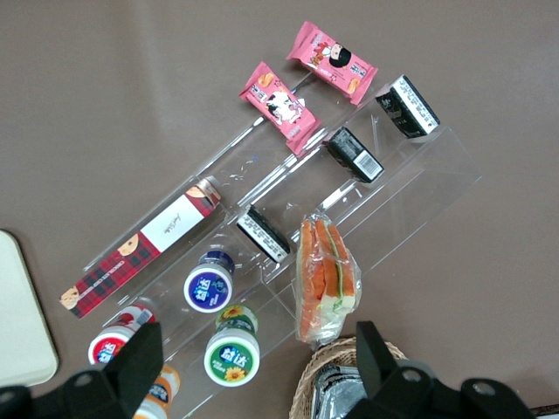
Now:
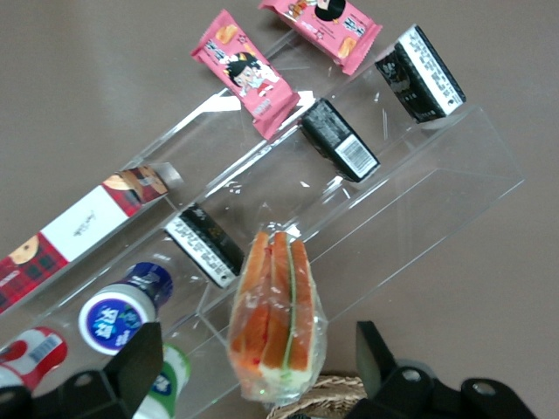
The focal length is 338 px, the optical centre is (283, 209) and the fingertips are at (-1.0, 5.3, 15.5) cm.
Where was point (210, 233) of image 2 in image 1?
[267, 224]
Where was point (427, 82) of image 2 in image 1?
[413, 112]
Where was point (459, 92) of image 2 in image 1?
[435, 117]
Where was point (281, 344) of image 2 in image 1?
[335, 283]
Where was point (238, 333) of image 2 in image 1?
[306, 281]
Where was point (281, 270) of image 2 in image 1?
[325, 243]
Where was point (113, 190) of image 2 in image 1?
[193, 198]
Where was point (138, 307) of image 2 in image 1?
[224, 277]
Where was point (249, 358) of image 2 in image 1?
[316, 294]
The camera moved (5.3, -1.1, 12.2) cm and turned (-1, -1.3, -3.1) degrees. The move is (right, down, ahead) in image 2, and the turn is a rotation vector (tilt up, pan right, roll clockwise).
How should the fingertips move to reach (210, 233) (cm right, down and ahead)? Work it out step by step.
In image 1: (267, 224)
Lens distortion: small
Corrected for the turn = (267, 224) rotated by (1, 1.3, 3.1) degrees = (274, 217)
Parallax in x = 274 - 210 = 64 px
Pixels from centre = 274 - 283 = -9 px
Depth = (focal length · move right - pixels from centre · move ahead) / parallax = (338 · 5.3 - (-9) · 12.2) / 64 = (1791.4 - (-109.8)) / 64 = 1901.2 / 64 = 29.7 cm
Right of the camera = (x - centre x) · depth / focal length = (210 - 283) · 29.7 / 338 = -6.4 cm
Down from the camera = (y - centre y) · depth / focal length = (233 - 209) · 29.7 / 338 = 2.1 cm
From the fingertips = (right, down, depth) - fingertips = (-6.4, 2.1, 29.7) - (-1.0, 5.3, 15.5) = (-5.4, -3.2, 14.2) cm
If I closed now, would that point be between the fingertips? no
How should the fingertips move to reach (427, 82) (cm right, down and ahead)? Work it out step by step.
In image 1: (413, 112)
Lens distortion: small
Corrected for the turn = (413, 112) rotated by (1, 1.3, 3.1) degrees = (428, 112)
Parallax in y = 112 - 82 = 30 px
Pixels from centre = 112 - 209 = -97 px
Depth = (focal length · move down - pixels from centre · move ahead) / parallax = (338 · (-1.1) - (-97) · 12.2) / 30 = (-371.8 - (-1183.4)) / 30 = 811.6 / 30 = 27.1 cm
Right of the camera ≈ 11.7 cm
Down from the camera ≈ -10.4 cm
From the fingertips = (right, down, depth) - fingertips = (11.7, -10.4, 27.1) - (-1.0, 5.3, 15.5) = (12.7, -15.7, 11.6) cm
If I closed now, would that point be between the fingertips? no
